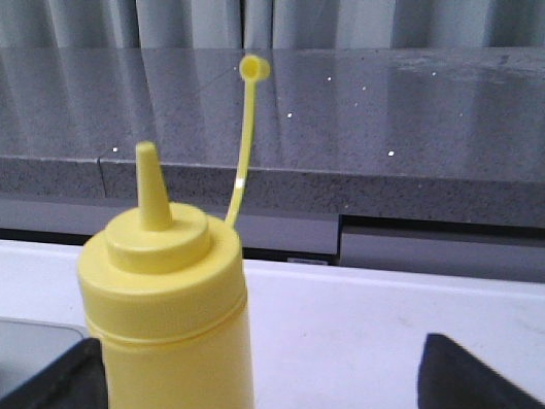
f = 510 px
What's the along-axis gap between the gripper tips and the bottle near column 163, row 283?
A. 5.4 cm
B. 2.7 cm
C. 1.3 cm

A.

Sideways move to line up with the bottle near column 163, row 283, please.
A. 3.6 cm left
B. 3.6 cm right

A.

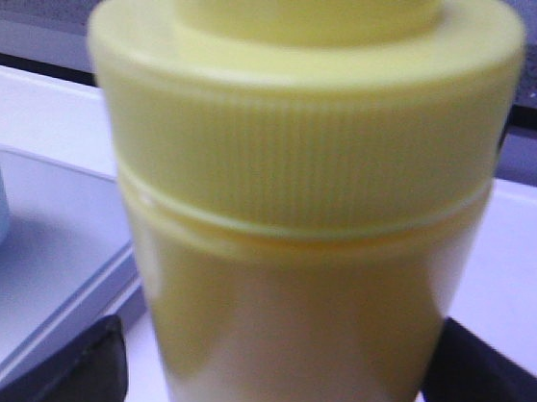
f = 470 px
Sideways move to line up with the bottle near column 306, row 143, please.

0.2 cm right

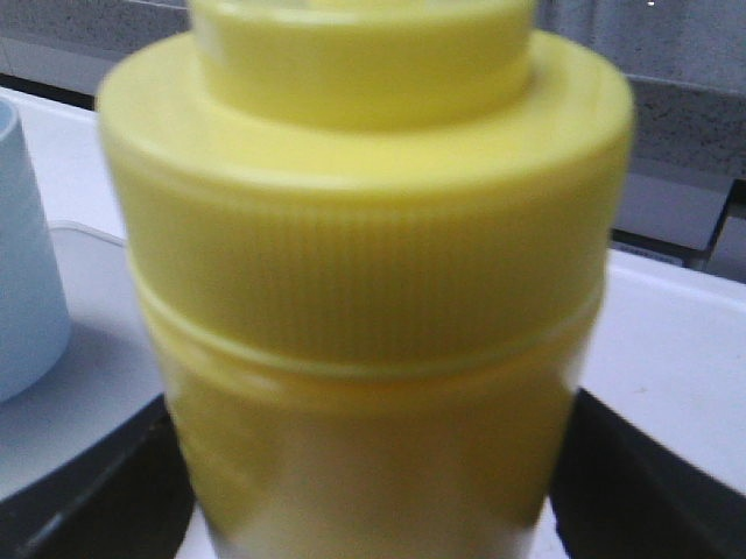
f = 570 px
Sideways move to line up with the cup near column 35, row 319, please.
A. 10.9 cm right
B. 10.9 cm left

B.

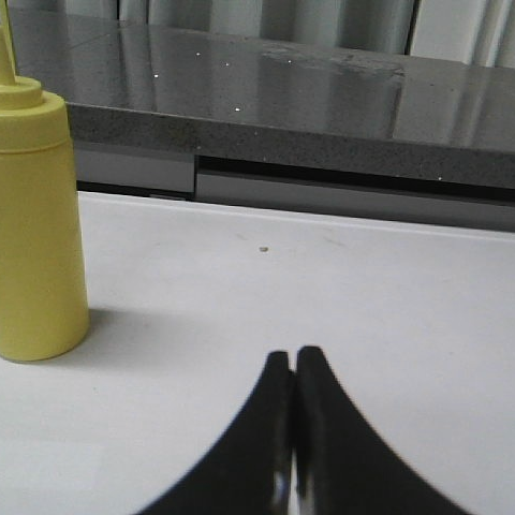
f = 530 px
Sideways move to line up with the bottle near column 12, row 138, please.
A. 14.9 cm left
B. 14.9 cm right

A.

